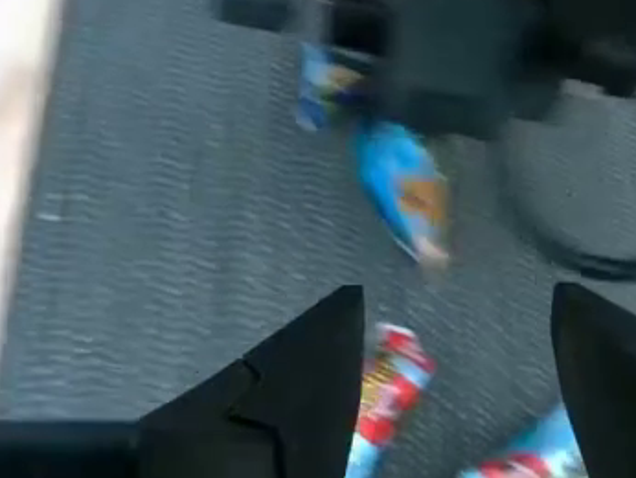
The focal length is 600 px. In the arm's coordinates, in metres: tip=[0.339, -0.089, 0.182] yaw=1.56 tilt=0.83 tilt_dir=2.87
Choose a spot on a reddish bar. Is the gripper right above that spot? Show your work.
Reddish bar: at (390, 388)
Going straight down, the gripper lands at: (319, 421)
Offset right in the picture: about 0.027 m
Offset up in the picture: about 0.011 m
Picture right, in the arm's axes = (cos(yaw), sin(yaw)) = (cos(1.56), sin(1.56)) = (0.011, 1.000)
Picture up, in the arm's axes = (-sin(yaw), cos(yaw)) = (-1.000, 0.011)
Move = offset right * picture right + offset up * picture up = 0.027 * (0.011, 1.000) + 0.011 * (-1.000, 0.011) = (-0.011, 0.027) m
Target = tip + move = (0.339, -0.089) + (-0.011, 0.027) = (0.328, -0.062) m
Length of the move = sqrt((-0.011)^2 + 0.027^2) = 0.029 m
Lined up (within 0.02 m)? 0.029 >= 0.02, so no
